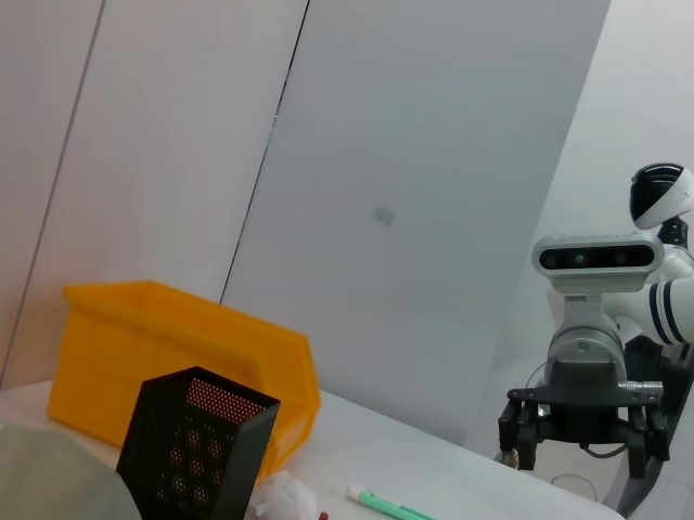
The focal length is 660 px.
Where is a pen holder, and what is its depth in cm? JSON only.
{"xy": [201, 427], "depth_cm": 40.8}
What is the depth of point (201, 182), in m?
0.82
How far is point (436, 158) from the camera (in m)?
0.91
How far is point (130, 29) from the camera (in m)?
0.61
